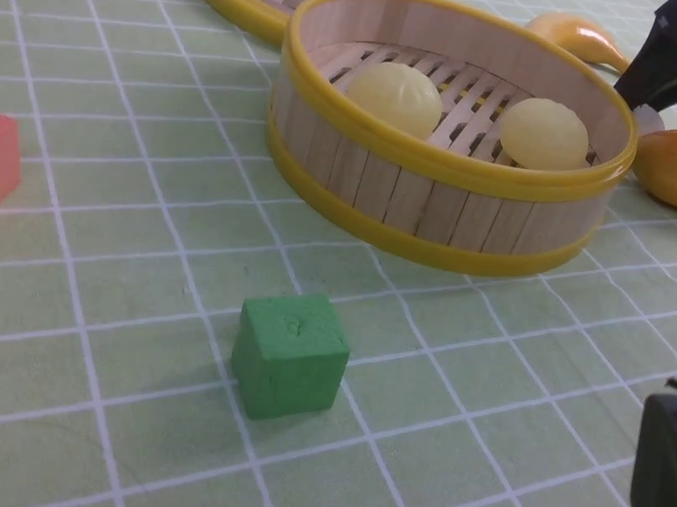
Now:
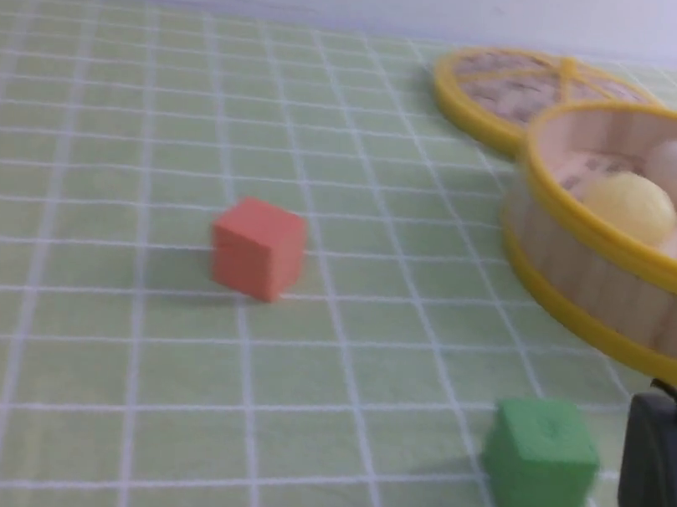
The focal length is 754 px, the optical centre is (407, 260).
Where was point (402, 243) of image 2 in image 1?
[149, 143]
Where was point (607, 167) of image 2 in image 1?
[382, 59]
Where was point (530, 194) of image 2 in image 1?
[286, 83]
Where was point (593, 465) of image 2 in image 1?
[344, 355]
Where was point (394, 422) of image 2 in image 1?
[130, 339]
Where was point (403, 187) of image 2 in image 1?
[154, 83]
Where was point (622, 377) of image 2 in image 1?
[384, 265]
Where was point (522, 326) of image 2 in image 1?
[284, 226]
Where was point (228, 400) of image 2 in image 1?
out of view
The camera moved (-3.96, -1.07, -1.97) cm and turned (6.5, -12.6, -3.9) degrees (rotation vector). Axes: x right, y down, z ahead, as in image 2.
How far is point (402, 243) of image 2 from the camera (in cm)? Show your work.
Same point in image 1: (149, 143)
Lens distortion: small
With the camera's turn undone = (149, 143) rotated by (-6.5, 12.6, 3.9) degrees = (331, 222)
Disparity in x = 331 - 402 = -71 px
Pixels from centre = 331 - 407 = -76 px
Depth = (focal length × move right - pixels from centre × move ahead) / disparity = (754 × (-3.96) - (-76) × (-1.97)) / (-71) = (-2985.84 - 149.72) / (-71) = -3135.56 / (-71) = 44.2 cm
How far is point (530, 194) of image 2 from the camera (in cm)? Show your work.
Same point in image 1: (286, 83)
Lens distortion: small
With the camera's turn undone = (286, 83) rotated by (-6.5, 12.6, 3.9) degrees = (463, 171)
Disparity in x = 463 - 530 = -67 px
Pixels from centre = 463 - 407 = 56 px
Depth = (focal length × move right - pixels from centre × move ahead) / disparity = (754 × (-3.96) - 56 × (-1.97)) / (-67) = (-2985.84 - (-110.32)) / (-67) = -2875.52 / (-67) = 42.9 cm
